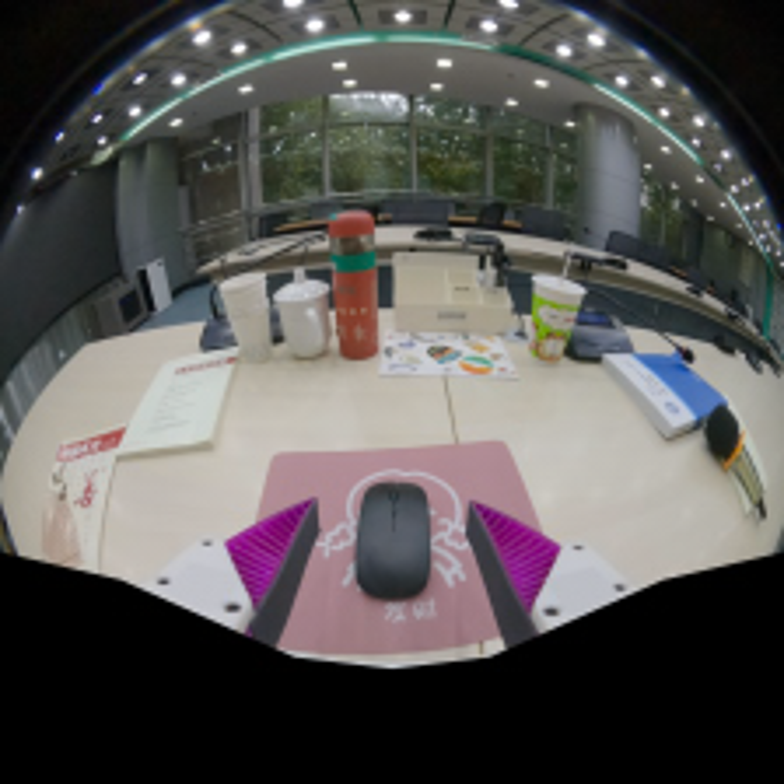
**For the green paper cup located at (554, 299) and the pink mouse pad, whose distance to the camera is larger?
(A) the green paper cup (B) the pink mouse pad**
A

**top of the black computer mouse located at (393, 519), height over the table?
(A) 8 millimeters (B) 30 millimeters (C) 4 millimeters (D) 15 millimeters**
B

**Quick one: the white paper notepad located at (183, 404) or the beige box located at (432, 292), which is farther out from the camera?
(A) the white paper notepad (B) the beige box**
B

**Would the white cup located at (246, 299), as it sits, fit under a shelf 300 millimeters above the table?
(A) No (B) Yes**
B

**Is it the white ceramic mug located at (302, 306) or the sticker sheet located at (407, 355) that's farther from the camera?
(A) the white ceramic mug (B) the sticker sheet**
B

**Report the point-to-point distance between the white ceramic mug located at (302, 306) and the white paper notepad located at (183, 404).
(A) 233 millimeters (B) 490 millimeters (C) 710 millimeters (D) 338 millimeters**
A

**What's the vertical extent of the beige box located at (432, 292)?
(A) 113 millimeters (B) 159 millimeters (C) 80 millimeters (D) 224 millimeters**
A

